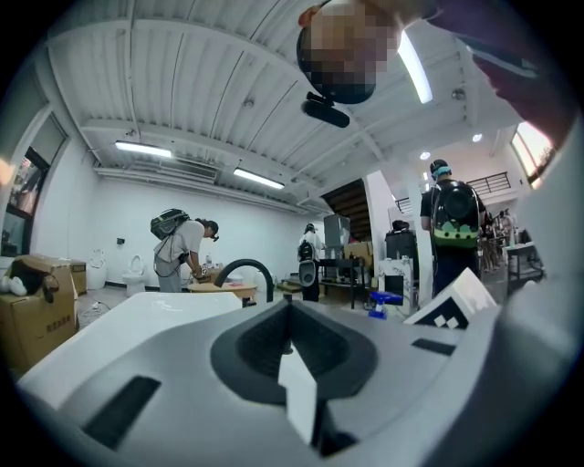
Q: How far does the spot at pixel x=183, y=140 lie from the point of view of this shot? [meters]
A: about 1.65 m
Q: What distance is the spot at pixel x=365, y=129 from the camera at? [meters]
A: about 1.59 m
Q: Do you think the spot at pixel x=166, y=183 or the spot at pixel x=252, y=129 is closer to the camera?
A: the spot at pixel x=252, y=129
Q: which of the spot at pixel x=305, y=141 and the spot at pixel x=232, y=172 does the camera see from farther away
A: the spot at pixel x=232, y=172
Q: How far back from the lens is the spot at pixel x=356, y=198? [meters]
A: about 3.53 m
